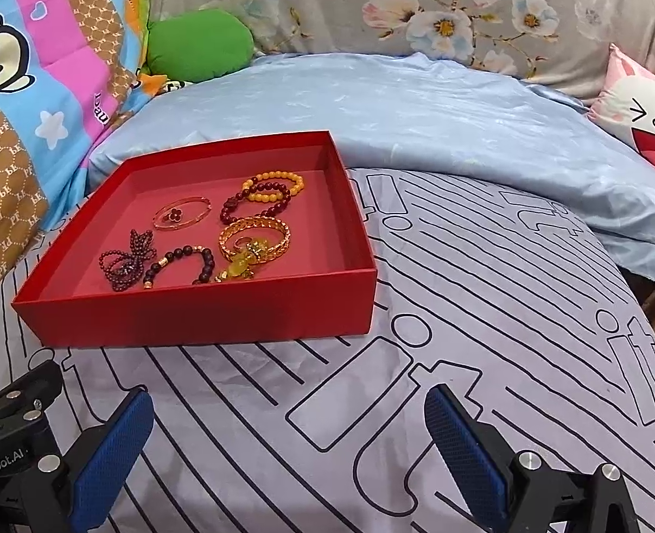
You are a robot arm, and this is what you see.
Estimate depth: the spot at (x=118, y=95). In m, please.
Approximately 0.496 metres.
camera to the spot at (x=408, y=136) distance pls
In m, please.
About 0.388 metres from the camera.
Q: distance between the spot at (x=138, y=68) and the spot at (x=404, y=156) in m?
Around 0.710 metres.
What distance is the spot at (x=71, y=148) from the camera at in m?
The spot at (x=71, y=148) sits about 0.374 metres away.
How much distance separates the camera from the spot at (x=404, y=156) in m?
It's roughly 0.367 metres from the lens.
How far into the scene is the spot at (x=162, y=87), counting from the camera in m?
0.729 metres or so.
From the camera, how far is the spot at (x=138, y=68) in m?
Maybe 0.634 metres.
